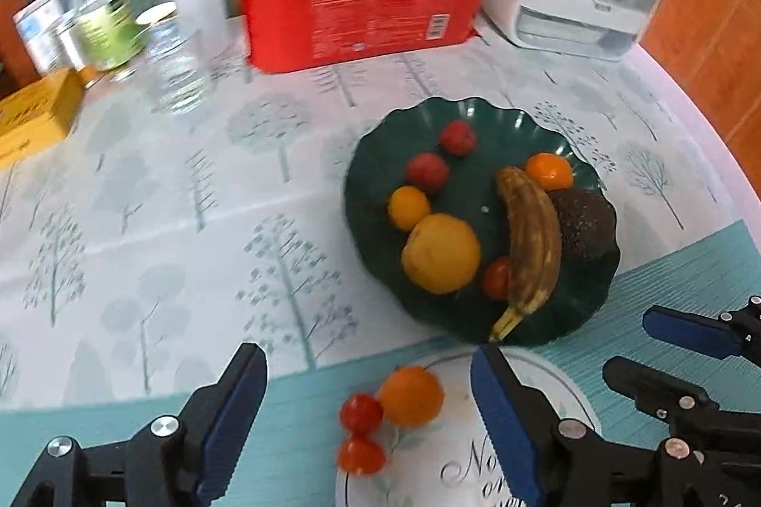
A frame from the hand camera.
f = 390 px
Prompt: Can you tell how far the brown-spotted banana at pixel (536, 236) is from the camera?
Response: About 23.2 centimeters from the camera.

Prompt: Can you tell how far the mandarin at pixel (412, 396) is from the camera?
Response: About 22.2 centimeters from the camera.

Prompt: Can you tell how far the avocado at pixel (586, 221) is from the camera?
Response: About 25.7 centimeters from the camera.

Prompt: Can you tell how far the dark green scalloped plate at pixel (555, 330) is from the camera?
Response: About 25.1 centimeters from the camera.

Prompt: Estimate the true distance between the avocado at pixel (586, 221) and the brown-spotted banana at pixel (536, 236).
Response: approx 6.4 centimeters

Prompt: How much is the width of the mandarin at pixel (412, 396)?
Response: Around 4.1 centimeters, I'd say.

